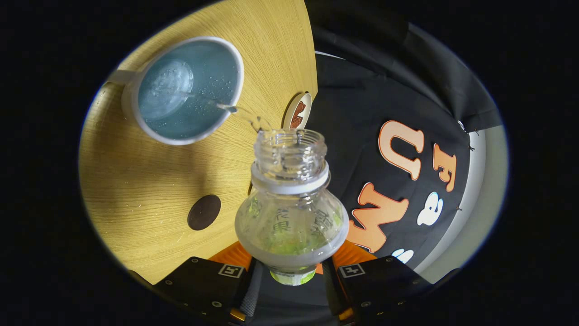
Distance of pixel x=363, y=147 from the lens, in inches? 24.2in
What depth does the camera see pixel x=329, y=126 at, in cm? 66.0cm
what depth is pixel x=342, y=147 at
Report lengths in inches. 24.9in
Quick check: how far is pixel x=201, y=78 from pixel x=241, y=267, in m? 0.159m
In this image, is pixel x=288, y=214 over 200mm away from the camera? no
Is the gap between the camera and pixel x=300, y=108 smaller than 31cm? no
